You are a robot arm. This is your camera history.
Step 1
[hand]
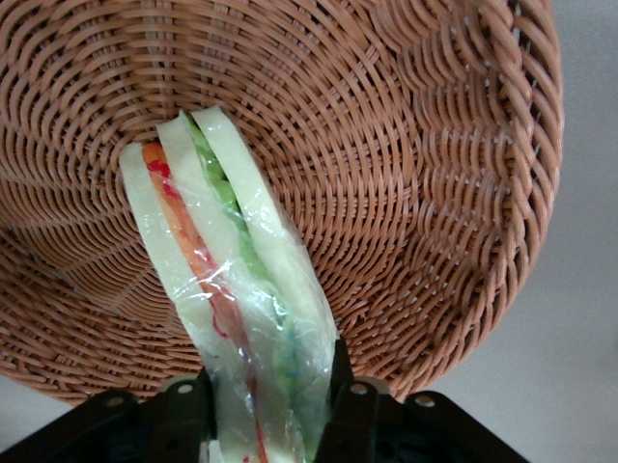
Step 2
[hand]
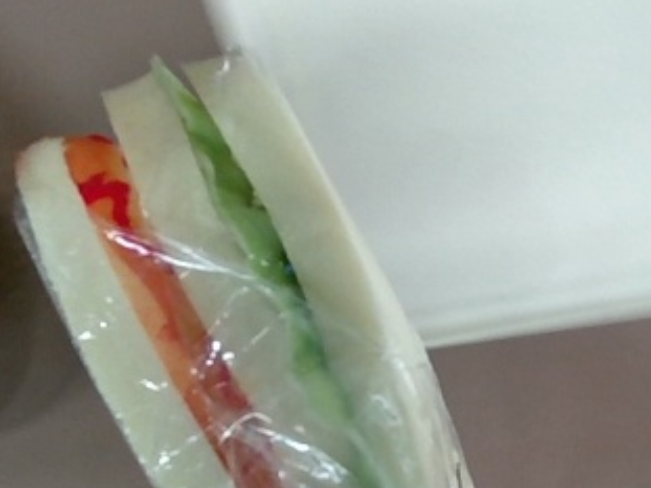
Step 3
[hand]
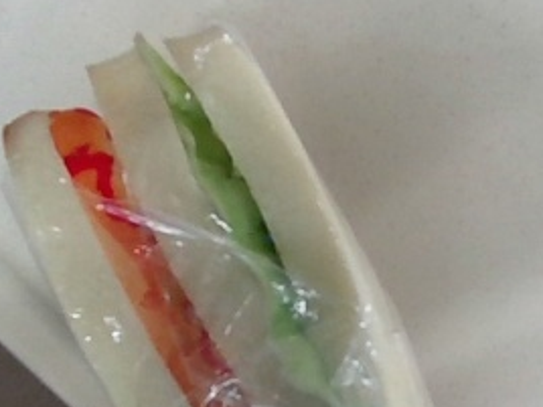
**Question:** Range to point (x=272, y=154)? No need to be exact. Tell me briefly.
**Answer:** Close to 0.12 m.

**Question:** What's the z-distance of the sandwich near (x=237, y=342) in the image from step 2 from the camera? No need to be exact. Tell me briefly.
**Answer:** Around 0.12 m.

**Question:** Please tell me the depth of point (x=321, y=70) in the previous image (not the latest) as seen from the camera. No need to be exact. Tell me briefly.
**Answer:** Estimated at 0.38 m.

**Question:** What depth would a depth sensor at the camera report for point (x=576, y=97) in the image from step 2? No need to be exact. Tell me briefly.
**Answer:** It's 0.37 m away.

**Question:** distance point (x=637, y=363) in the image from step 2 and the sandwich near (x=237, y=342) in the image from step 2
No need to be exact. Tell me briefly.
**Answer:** roughly 0.36 m

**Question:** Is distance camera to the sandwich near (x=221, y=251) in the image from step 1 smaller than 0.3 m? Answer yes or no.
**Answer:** Yes.

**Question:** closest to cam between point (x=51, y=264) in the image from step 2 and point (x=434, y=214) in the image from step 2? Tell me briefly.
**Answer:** Point (x=51, y=264) in the image from step 2 is closer.

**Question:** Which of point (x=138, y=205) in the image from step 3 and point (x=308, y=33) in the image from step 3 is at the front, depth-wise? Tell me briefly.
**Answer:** It looks like point (x=138, y=205) in the image from step 3 is nearer.

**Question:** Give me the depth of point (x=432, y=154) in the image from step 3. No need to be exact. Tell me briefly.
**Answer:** The depth is 0.20 m.

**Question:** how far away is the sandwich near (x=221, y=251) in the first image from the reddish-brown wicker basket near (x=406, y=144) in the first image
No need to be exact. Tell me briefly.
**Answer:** Approximately 0.09 m.

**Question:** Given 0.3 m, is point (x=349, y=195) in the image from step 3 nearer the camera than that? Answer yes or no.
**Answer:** Yes.

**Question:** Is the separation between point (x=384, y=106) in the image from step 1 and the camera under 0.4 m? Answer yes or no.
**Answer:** Yes.

